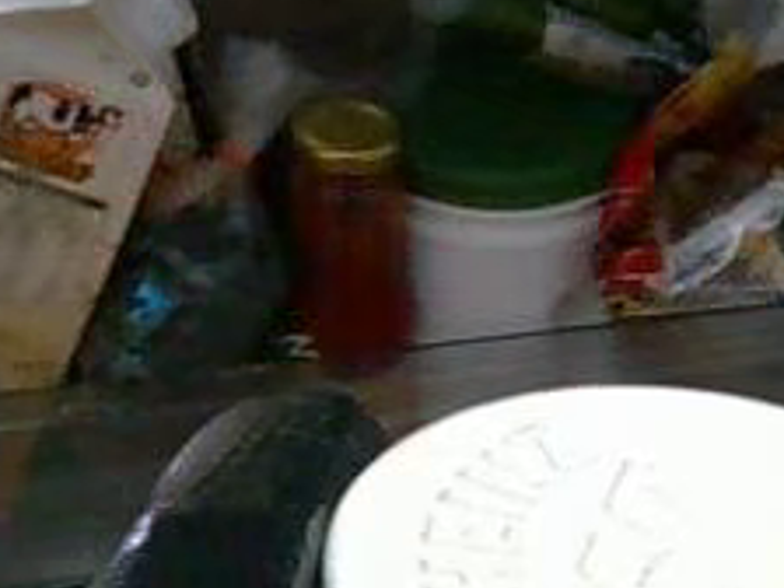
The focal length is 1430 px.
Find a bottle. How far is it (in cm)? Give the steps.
Position in the image: (351, 215)
Edge pixels: (343, 98), (357, 371)
Size in the image = √((357 − 343)² + (371 − 98)²) = 273 px
Real size ≈ 10.3 cm
Depth = focal length × real size / size in the image = 1430 × 10.3 / 273 = 54.0 cm
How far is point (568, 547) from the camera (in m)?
0.072
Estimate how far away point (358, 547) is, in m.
0.072
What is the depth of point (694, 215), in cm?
54.0
